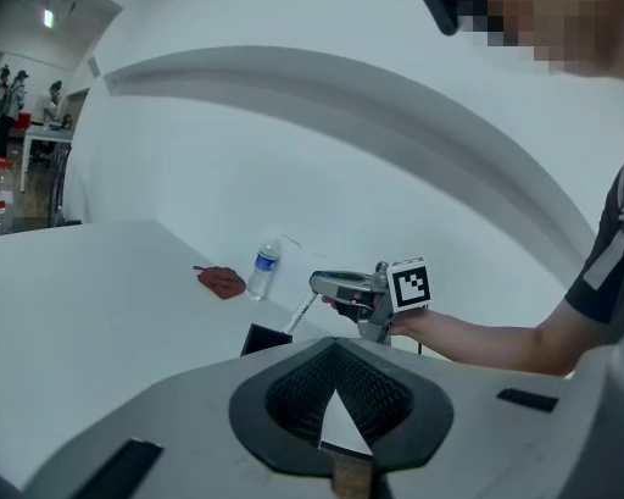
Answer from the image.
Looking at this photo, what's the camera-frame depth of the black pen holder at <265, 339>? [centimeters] Roughly 32.9 cm.
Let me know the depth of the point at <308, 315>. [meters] Estimated at 0.595 m.
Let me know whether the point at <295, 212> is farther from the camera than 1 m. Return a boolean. false
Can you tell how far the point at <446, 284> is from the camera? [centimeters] Looks like 45.6 cm.
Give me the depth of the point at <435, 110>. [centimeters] It's roughly 32.0 cm from the lens.
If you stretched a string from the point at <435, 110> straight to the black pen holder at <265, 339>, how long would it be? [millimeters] Estimated: 634 mm.
